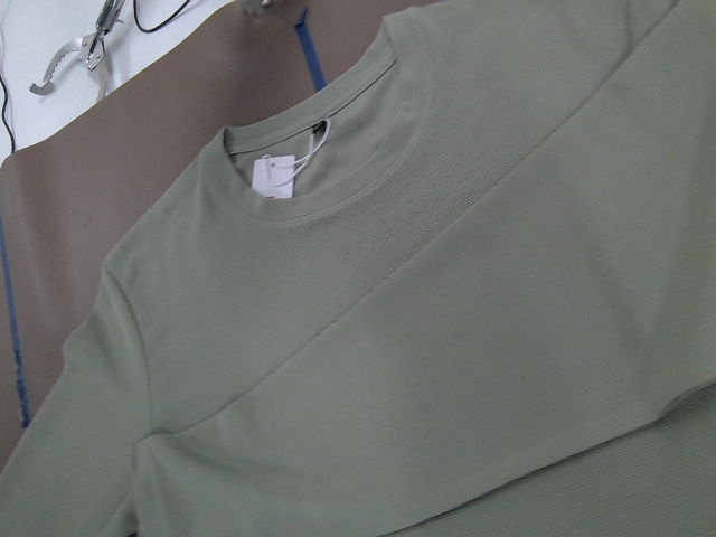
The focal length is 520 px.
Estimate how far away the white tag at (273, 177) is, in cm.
44.2
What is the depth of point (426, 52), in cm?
38.0
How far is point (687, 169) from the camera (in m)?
0.30
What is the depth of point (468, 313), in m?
0.34
